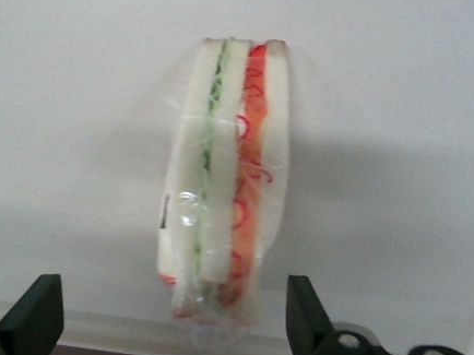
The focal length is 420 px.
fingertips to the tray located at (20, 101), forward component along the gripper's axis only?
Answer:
100 millimeters.
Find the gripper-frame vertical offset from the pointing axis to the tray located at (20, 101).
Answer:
Up: 66 millimeters.
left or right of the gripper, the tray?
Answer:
Left.
